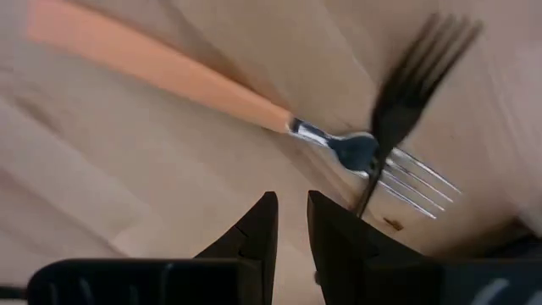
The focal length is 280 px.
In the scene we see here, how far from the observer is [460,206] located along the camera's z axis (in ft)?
0.525

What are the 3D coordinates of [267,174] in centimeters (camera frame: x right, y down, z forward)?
(-0.1, 1.2, 15.1)

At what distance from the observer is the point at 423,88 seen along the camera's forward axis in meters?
0.126

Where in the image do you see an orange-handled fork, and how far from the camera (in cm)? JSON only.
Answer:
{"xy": [161, 72], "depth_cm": 11.6}

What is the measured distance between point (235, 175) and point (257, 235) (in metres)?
0.086

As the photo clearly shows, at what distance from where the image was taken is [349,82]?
0.415ft

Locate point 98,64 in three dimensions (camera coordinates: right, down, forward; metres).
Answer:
(-0.077, -0.040, 0.123)

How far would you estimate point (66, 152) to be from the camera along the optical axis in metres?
0.146

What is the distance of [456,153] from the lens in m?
0.144

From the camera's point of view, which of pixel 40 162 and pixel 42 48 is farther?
pixel 40 162

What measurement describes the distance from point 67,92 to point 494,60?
198 millimetres

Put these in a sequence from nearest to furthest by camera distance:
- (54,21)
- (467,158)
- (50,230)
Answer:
(54,21)
(467,158)
(50,230)

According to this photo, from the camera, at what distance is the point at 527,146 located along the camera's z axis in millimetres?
141

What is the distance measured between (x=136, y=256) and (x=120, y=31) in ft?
0.468

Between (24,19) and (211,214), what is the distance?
126 millimetres

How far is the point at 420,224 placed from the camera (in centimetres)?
16.6

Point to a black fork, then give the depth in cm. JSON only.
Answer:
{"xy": [406, 85], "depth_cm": 12.6}

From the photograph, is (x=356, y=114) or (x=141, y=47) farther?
(x=356, y=114)

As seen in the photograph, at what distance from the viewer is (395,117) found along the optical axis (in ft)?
0.432
